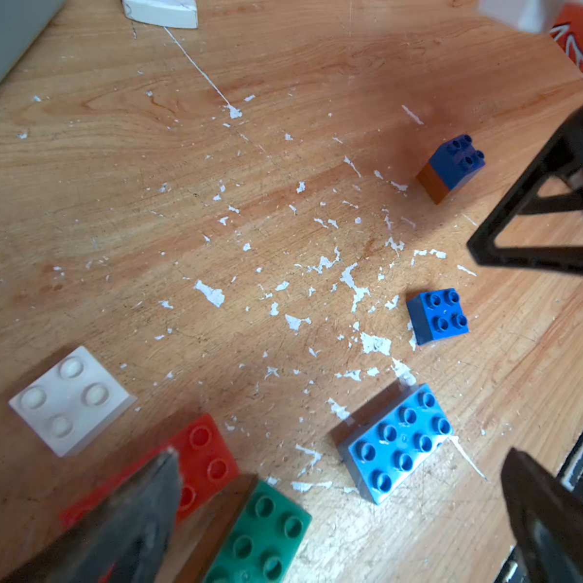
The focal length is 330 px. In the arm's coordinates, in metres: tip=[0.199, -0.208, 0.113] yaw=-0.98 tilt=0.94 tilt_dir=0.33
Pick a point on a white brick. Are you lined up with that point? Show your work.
White brick: pixel (70, 399)
Going straight down, the gripper lands at: (276, 454)
Error right in the picture ≈ -0.097 m
Error up in the picture ≈ 0.022 m
Picture right, in the arm's axes = (cos(yaw), sin(yaw)) = (cos(-0.98), sin(-0.98)) = (0.557, -0.830)
Picture up, in the arm's axes = (-sin(yaw), cos(yaw)) = (0.830, 0.557)
Move = error right * picture right + error up * picture up = -0.097 * (0.557, -0.830) + 0.022 * (0.830, 0.557) = (-0.036, 0.093) m
Goal = tip + move = (0.199, -0.208) + (-0.036, 0.093) = (0.163, -0.115) m
Length of the move = sqrt((-0.036)^2 + 0.093^2) = 0.100 m
Lined up (within 0.02 m)? 0.100 >= 0.02, so no
